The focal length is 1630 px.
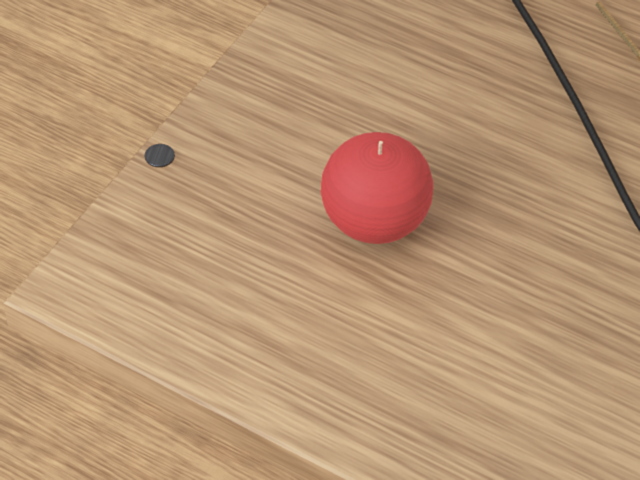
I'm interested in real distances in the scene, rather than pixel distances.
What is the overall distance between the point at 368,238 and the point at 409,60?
193 mm

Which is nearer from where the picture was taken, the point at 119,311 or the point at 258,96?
the point at 119,311

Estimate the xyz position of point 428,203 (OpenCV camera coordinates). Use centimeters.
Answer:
(7.1, -2.4, 106.5)

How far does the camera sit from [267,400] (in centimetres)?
101.3

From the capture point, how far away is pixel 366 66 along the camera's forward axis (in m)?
1.197

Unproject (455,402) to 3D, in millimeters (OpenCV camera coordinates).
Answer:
(84, 101, 1016)

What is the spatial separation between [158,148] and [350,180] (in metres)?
0.163

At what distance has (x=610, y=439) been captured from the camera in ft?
3.286

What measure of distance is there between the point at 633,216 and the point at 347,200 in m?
0.203

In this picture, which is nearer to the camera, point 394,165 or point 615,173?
point 394,165

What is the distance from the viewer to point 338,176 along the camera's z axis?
1.053m

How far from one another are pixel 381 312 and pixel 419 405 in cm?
7.4

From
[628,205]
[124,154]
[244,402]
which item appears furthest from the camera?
[124,154]

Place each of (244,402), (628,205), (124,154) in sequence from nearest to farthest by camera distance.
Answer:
(244,402) → (628,205) → (124,154)

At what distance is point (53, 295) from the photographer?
3.474 feet

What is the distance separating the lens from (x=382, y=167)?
3.431 ft

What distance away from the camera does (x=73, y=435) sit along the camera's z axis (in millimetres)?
1750

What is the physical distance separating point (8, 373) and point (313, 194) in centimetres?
77.9

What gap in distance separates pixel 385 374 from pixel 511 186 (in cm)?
18.2

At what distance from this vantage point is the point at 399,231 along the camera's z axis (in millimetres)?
1060

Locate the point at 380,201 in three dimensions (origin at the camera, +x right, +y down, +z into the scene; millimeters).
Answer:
(39, -25, 1043)

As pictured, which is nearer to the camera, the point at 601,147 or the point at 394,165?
the point at 394,165

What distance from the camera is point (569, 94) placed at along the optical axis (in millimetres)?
1178
